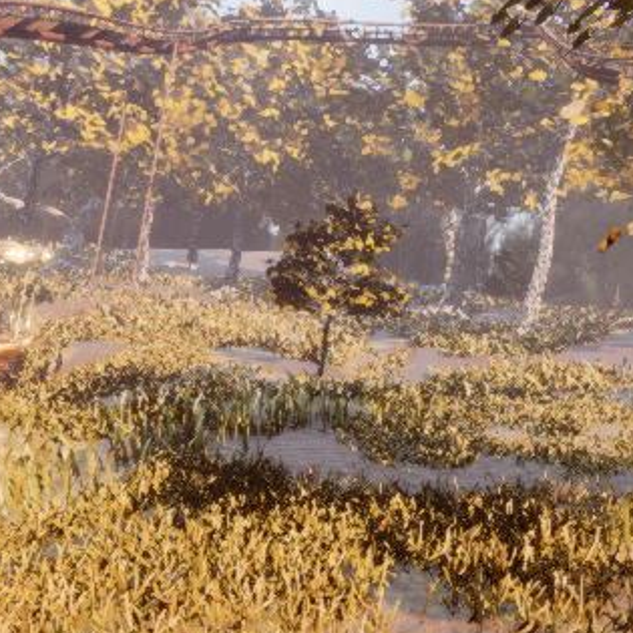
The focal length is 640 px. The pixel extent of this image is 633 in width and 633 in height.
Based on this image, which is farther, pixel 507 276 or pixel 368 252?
pixel 507 276

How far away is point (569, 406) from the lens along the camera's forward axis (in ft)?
57.9

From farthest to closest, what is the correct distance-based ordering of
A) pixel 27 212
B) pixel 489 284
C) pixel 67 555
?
pixel 27 212
pixel 489 284
pixel 67 555

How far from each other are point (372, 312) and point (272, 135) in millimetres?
58005

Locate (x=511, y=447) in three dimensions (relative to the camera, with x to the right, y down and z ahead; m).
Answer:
(4.22, 2.71, 13.72)

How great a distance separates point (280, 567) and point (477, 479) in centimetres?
482

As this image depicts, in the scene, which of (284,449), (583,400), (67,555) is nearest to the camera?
(67,555)

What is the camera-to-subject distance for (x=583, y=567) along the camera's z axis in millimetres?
6794

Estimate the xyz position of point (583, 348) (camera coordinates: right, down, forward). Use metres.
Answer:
(15.38, 1.80, 35.38)

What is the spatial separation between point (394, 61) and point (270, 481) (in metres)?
46.3

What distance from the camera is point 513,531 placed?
328 inches

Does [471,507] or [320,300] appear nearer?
[471,507]

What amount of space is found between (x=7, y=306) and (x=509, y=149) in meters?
39.5

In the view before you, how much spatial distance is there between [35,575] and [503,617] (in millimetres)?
5770

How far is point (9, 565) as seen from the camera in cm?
934

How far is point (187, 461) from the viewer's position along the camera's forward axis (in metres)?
12.7

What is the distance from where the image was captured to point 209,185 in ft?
256

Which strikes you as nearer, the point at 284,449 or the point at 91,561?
the point at 91,561

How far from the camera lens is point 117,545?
923 cm

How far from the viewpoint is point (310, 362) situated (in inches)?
1288

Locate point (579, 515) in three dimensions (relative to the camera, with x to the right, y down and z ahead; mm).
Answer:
(3675, 2700, 8870)

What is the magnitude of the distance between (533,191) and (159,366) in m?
52.9

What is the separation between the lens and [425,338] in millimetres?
37091
